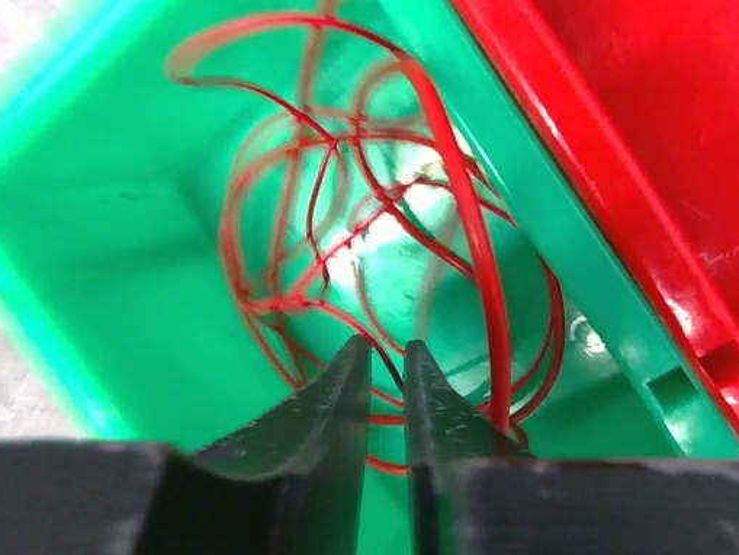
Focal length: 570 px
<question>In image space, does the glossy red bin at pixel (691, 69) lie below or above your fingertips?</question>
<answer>above</answer>
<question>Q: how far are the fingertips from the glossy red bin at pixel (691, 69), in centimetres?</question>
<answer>11.4</answer>
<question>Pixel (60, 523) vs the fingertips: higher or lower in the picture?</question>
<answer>lower</answer>
